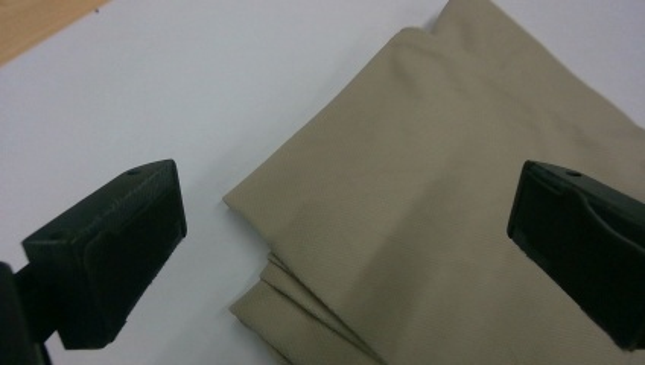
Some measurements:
Locate the cloth with one point. (Use "N/A" if it's out of view.)
=> (426, 221)
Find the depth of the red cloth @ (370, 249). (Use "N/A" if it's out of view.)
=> N/A
